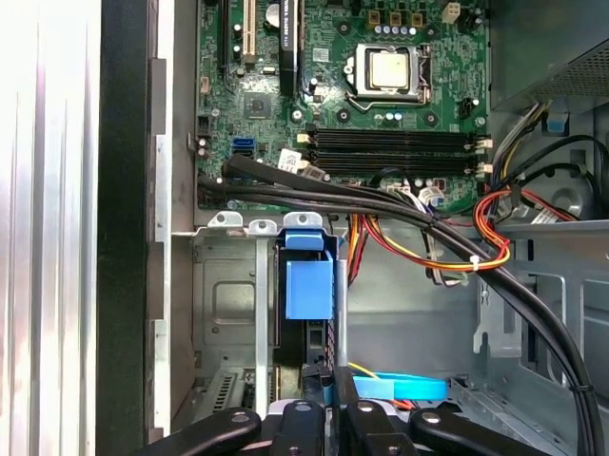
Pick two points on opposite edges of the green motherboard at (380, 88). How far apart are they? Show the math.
Physical size ~ 24.7 cm
Opposite edges: (198, 88), (486, 88)
Apparent size = 486 - 198 = 288 px
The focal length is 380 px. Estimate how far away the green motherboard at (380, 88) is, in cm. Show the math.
Distance from the camera = focal length * physical size / apparent size = 380 * 24.7 / 288 = 32.6 cm
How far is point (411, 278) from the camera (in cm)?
33.5
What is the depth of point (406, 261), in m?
0.34
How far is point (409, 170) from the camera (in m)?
0.31
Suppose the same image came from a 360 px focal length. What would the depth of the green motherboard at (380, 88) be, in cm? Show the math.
Distance from the camera = focal length * physical size / apparent size = 360 * 24.7 / 288 = 30.9 cm
